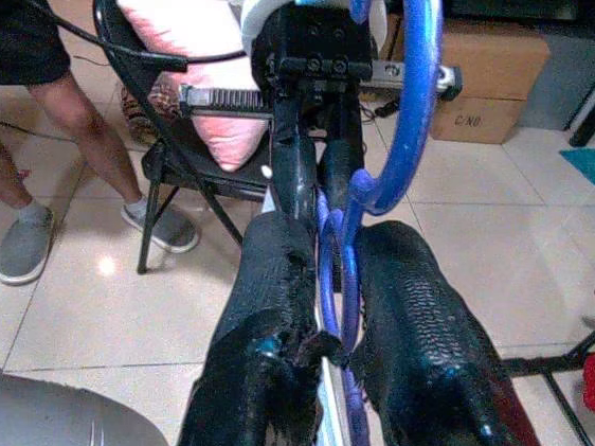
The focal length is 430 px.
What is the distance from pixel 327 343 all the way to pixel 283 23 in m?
0.14

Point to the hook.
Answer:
(409,84)

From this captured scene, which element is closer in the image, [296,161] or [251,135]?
[296,161]

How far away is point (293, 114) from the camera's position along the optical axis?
169 mm

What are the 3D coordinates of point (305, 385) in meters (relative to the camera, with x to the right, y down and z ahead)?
(0.001, 0.024, 0.063)

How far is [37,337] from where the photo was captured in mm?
1012

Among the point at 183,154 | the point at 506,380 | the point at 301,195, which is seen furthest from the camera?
the point at 183,154

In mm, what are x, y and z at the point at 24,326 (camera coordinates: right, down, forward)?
(-643, 244, 1025)

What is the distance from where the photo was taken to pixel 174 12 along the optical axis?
2.535ft

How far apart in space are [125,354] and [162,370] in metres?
0.10

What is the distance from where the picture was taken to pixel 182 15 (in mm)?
782

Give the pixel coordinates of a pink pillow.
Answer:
[220, 68]

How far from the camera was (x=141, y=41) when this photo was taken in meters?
0.80

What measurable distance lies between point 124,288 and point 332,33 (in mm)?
1078

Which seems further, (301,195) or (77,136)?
(77,136)

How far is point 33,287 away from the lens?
3.572 feet

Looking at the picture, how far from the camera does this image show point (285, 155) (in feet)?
0.53

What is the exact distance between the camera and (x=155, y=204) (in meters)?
0.99

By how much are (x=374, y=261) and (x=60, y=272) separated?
1228 mm
